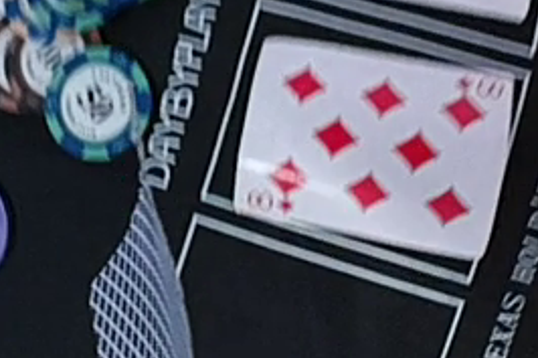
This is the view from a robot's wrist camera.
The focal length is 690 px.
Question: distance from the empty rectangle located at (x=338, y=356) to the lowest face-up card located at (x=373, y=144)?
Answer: 7.0 cm.

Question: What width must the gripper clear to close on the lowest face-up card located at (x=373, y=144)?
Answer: 8.6 cm.

